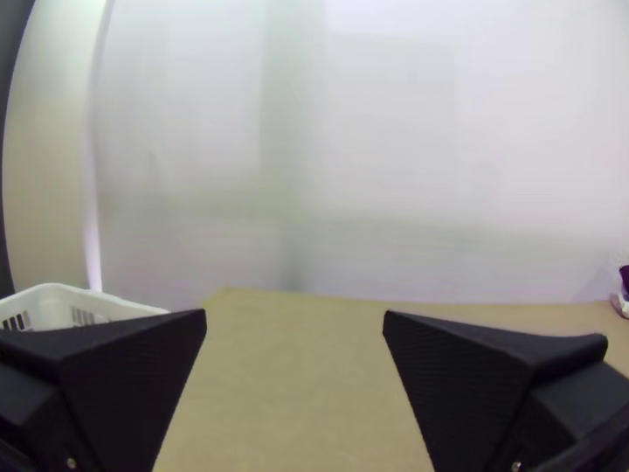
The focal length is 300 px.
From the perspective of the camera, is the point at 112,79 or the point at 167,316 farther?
the point at 112,79

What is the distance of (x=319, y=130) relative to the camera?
58.9 cm

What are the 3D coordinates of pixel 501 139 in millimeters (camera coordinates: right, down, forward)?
(423, -216, 557)

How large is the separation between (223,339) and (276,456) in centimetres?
21.4

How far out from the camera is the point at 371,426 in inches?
9.31

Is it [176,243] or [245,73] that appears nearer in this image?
[245,73]

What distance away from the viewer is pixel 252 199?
2.042 ft

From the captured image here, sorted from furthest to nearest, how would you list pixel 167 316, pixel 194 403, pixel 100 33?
pixel 100 33 > pixel 194 403 > pixel 167 316

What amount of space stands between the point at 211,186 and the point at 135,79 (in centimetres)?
35.2

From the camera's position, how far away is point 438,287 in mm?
621

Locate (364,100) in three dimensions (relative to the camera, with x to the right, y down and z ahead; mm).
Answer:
(106, -276, 570)

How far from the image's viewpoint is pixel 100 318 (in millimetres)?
475

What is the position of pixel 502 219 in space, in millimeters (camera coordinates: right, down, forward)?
(427, -38, 587)

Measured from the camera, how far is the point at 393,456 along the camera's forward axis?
19.7 cm

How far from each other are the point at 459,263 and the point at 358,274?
0.747 ft

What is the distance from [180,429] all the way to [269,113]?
569 mm

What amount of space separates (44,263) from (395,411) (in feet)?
3.432

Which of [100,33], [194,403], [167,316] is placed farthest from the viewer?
[100,33]

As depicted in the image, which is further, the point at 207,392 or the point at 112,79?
the point at 112,79

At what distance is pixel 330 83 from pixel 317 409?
1.878 ft

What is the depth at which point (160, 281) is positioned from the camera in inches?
26.18

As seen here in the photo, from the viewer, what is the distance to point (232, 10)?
530mm

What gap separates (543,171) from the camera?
55.6 cm
